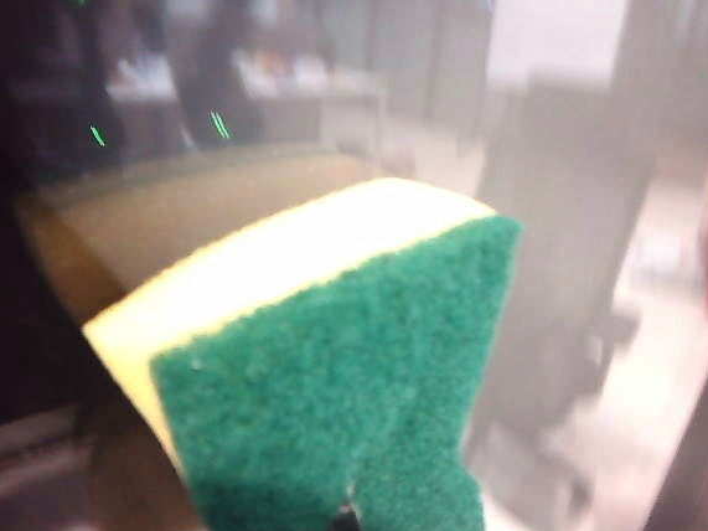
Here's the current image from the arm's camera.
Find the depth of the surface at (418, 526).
It's 100 mm away.

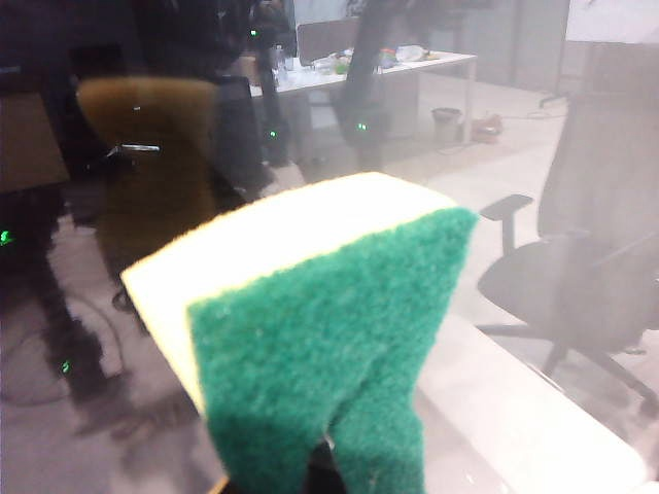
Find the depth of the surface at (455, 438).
It's 739 mm away.

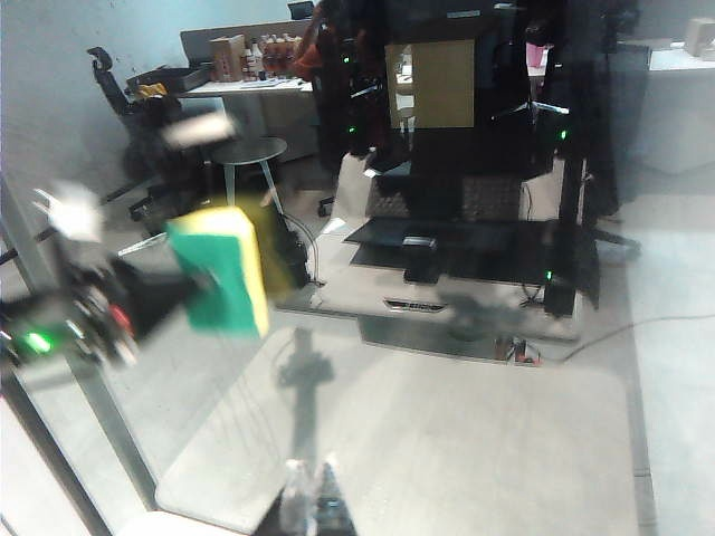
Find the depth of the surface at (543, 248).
It's 1243 mm away.

